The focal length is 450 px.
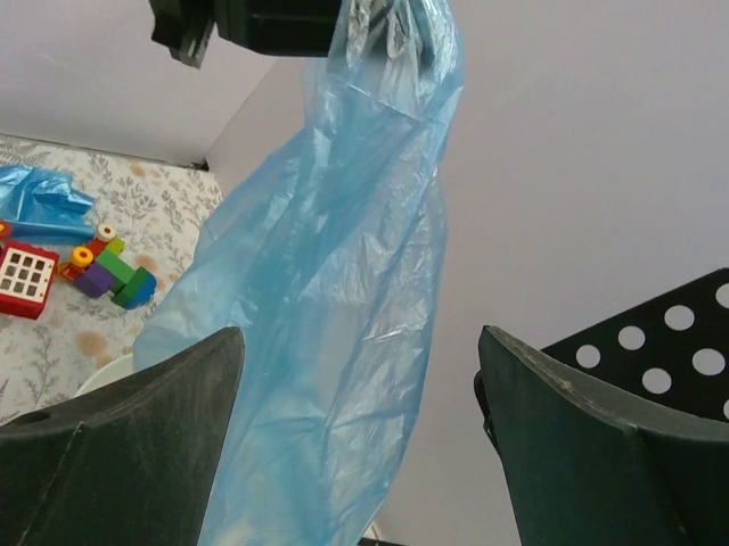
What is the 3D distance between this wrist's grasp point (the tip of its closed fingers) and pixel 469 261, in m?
0.60

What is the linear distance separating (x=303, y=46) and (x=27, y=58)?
752 millimetres

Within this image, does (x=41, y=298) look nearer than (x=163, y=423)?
No

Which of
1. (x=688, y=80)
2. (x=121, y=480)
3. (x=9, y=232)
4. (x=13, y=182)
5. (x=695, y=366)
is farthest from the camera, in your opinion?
(x=13, y=182)

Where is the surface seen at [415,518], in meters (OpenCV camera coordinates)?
(0.091, 0.436, 0.806)

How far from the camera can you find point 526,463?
0.11 meters

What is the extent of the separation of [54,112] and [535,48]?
0.80 m

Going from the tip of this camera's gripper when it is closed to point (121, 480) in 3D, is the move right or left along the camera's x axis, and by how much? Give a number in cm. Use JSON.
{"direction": "left", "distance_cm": 4.0}

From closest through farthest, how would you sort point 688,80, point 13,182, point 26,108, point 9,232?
point 688,80 → point 9,232 → point 13,182 → point 26,108

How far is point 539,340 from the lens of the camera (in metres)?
0.67

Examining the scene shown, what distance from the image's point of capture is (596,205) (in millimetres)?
614

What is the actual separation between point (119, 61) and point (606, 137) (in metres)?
0.78

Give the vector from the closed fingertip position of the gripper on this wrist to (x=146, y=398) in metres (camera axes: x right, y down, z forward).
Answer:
(-0.041, 0.004, -0.064)

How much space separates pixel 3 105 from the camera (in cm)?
71.9

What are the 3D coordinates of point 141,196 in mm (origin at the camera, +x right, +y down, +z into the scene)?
(-428, -157, 854)

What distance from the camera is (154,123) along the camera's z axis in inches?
35.41

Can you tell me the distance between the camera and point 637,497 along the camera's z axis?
0.210 feet

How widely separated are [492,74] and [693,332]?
0.47 meters

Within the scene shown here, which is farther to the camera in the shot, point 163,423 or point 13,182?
point 13,182

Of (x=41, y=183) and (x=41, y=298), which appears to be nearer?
(x=41, y=298)

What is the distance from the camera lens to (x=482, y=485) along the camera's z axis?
0.73m

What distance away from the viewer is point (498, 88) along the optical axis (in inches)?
26.78

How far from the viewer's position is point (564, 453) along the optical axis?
88 mm

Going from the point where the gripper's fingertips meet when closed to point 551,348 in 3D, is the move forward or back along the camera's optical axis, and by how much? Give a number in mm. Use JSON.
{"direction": "forward", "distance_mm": 316}

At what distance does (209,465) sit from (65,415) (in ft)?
0.17

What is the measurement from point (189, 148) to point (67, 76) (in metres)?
0.30

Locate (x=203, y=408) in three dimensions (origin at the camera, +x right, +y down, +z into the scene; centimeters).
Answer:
(-4.1, 3.3, 11.3)
